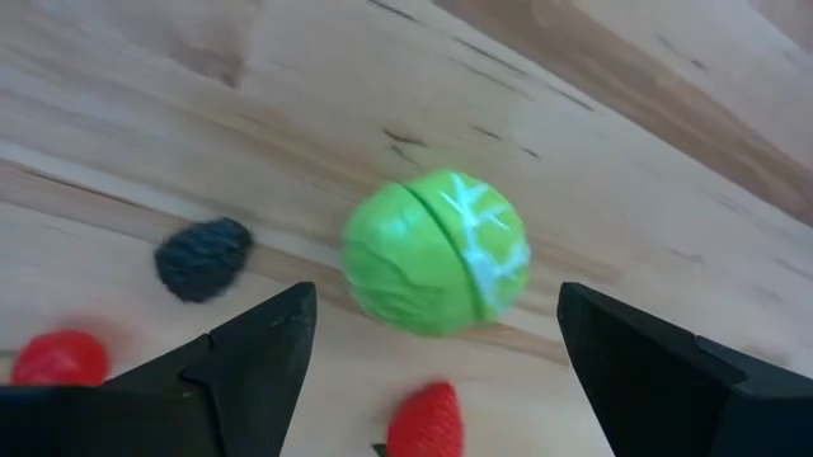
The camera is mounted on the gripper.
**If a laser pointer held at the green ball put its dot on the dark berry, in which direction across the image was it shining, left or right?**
Left.

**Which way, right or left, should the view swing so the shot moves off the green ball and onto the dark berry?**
Left.

